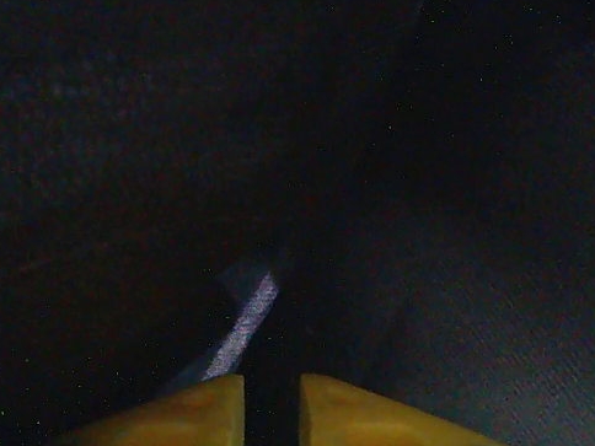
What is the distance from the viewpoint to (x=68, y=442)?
64 millimetres

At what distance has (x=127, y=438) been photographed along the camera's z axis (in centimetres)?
6.8

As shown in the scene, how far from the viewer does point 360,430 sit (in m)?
0.072

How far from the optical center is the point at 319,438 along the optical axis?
6.8 cm

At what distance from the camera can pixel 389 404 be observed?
0.254ft
